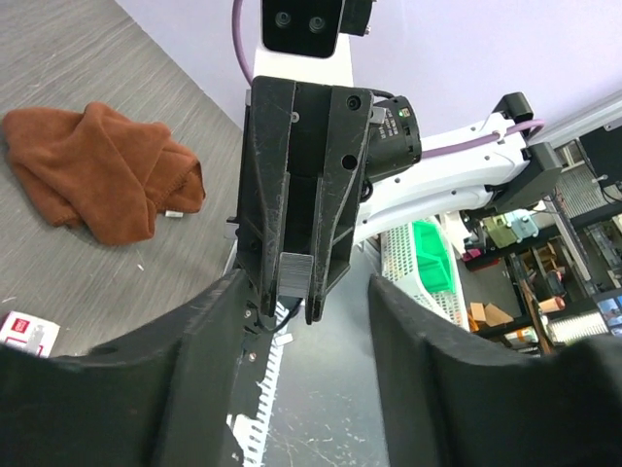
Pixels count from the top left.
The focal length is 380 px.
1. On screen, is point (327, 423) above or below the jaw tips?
below
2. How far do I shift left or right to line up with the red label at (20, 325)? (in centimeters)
left 23.0 cm
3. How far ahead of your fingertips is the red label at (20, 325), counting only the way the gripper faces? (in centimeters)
approximately 5.3 cm
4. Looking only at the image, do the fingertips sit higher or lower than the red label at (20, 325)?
higher
